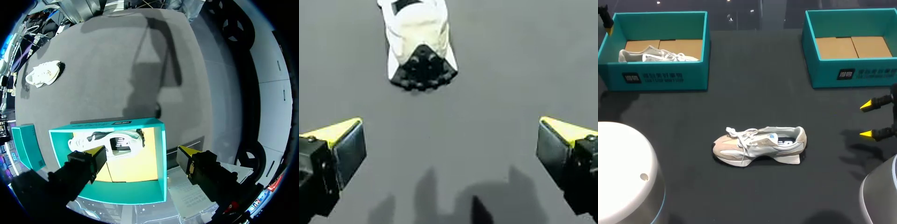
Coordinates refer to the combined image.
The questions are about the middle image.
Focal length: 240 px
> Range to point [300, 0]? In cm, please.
41.1 cm
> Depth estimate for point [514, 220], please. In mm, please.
249 mm
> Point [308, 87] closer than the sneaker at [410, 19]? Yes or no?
no
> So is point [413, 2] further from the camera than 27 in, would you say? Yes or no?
no
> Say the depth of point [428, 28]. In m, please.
0.245 m
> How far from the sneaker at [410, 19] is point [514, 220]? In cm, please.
24.7 cm
